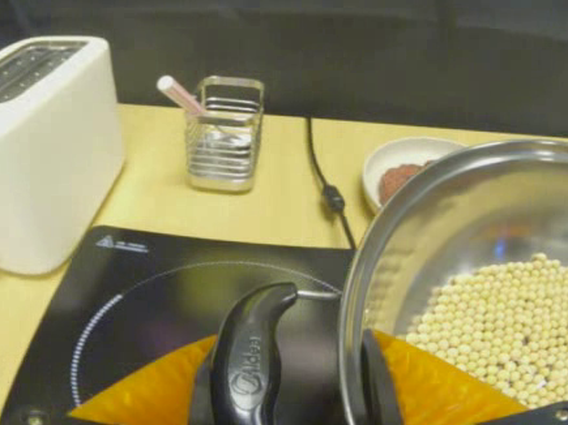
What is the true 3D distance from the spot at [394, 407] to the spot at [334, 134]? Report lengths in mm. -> 546 millimeters
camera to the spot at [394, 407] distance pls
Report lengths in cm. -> 10 centimeters
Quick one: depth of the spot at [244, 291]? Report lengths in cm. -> 31 centimeters
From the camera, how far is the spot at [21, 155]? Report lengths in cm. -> 28 centimeters
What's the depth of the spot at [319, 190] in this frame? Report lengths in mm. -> 507 millimeters
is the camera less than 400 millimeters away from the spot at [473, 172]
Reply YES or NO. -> YES
